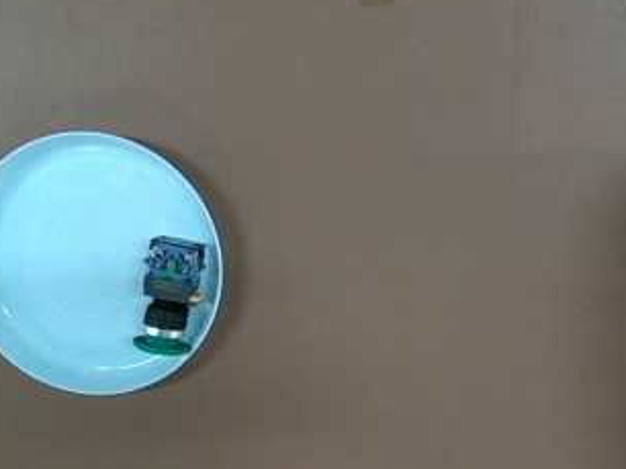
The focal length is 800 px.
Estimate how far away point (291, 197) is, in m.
0.554
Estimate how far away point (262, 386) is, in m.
0.579
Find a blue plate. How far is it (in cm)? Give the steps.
Position in the image: (62, 218)
Endpoints: (91, 132), (91, 394)
Span in pixels = 394 - 132 = 262 px
Actual span ≈ 18.6 cm
Distance from the camera = focal length · actual span / span in pixels = 800 · 18.6 / 262 = 56.8 cm
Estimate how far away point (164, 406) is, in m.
0.584
